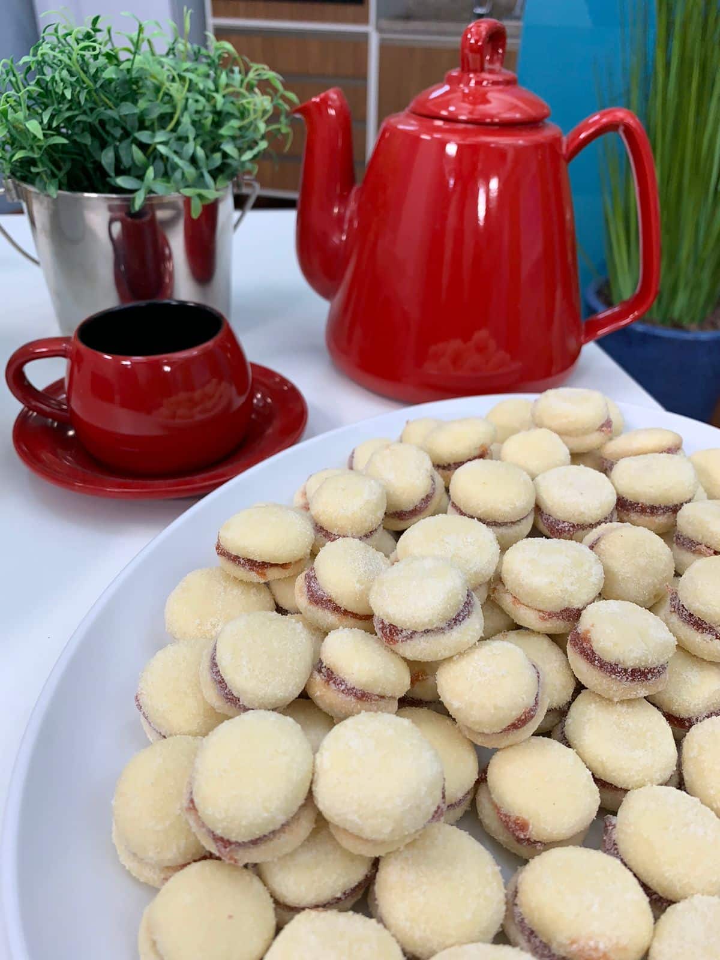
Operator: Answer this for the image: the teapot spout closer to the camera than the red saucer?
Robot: No
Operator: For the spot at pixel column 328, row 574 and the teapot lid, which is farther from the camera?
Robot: The teapot lid
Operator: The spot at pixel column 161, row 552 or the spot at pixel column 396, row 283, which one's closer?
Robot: The spot at pixel column 161, row 552
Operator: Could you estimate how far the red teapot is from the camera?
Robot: Around 0.513 m
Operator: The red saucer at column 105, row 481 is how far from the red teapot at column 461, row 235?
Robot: Around 0.208 m
